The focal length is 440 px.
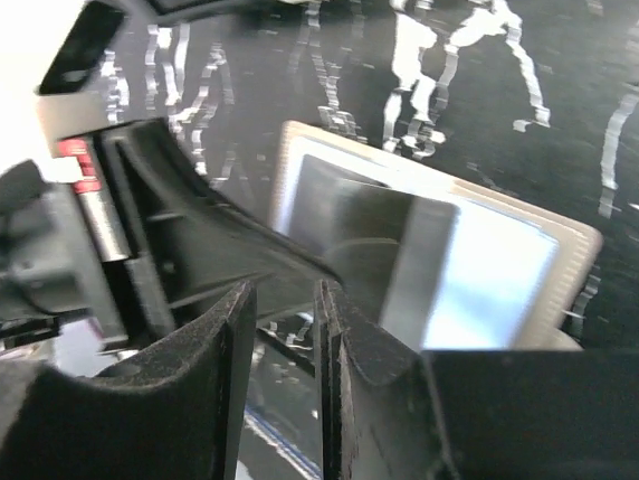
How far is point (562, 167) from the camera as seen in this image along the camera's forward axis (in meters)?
0.162

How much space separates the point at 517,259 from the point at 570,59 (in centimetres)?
7.3

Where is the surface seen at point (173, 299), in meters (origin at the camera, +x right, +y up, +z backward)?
(-0.063, -0.026, -0.188)

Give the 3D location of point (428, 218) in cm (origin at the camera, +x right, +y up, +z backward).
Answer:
(4.8, 0.9, -19.4)

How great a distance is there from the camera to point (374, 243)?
211 mm

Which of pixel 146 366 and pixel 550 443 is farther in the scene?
pixel 146 366

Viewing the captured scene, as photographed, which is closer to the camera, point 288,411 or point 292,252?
point 292,252

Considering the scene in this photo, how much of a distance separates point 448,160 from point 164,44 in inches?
9.98

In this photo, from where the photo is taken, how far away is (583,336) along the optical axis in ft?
0.542

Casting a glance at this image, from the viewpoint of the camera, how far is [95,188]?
0.162 meters

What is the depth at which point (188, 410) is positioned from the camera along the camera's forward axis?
6.2 centimetres

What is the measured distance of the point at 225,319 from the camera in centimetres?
10.3

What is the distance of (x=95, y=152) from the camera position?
15.9 centimetres

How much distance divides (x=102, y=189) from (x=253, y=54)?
0.146 m

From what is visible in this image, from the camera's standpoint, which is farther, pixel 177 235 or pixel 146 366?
pixel 177 235

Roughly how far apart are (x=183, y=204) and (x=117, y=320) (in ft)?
0.180

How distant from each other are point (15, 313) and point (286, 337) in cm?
15.1

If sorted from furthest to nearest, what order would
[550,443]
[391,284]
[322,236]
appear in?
[322,236] > [391,284] > [550,443]

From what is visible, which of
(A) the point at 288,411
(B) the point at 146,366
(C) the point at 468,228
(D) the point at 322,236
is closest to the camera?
(B) the point at 146,366

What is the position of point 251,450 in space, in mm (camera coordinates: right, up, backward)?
(-51, -159, -330)

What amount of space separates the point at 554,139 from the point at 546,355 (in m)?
0.152

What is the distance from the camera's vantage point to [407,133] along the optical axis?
0.667ft

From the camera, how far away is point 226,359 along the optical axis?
9.2cm
